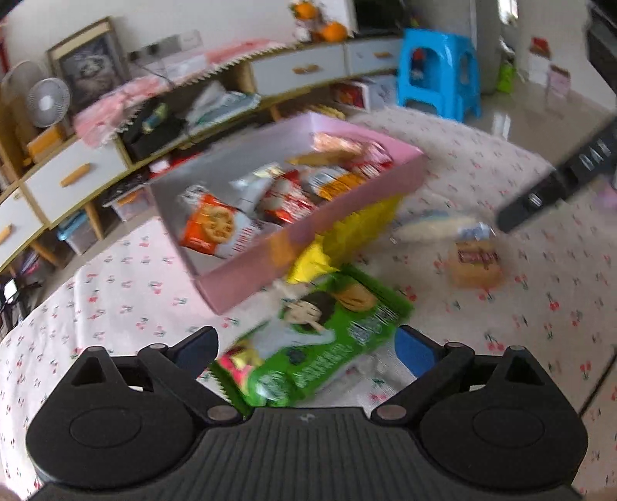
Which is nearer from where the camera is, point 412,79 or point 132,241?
point 132,241

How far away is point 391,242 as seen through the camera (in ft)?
0.790

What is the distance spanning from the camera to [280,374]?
5.11 inches

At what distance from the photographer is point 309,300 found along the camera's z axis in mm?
160

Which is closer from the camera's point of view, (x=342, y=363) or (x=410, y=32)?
(x=342, y=363)

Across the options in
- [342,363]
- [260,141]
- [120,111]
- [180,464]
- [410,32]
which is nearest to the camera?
[180,464]

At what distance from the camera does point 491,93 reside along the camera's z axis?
1.505m

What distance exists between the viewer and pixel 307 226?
21.3cm

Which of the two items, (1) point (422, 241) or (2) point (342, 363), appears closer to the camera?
(2) point (342, 363)

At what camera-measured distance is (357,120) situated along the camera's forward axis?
17.02 inches

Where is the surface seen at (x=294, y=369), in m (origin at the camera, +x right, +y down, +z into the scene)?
(-0.006, 0.051, 0.132)

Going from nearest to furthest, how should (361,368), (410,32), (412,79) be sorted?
(361,368), (410,32), (412,79)

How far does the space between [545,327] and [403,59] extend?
139.5 cm

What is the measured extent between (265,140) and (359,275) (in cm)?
26.6

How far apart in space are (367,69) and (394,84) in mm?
181

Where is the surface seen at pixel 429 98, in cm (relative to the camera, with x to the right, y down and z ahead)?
(56.8, -75.5, 107.7)

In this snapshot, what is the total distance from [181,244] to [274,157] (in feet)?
0.700

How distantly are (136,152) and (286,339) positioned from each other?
96.4 cm

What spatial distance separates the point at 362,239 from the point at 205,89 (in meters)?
1.043

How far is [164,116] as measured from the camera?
30.60 inches

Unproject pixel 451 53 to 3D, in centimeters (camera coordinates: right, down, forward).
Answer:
(62.4, -89.2, 86.6)

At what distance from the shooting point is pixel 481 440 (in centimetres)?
4.4

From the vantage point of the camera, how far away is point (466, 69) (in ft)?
3.392
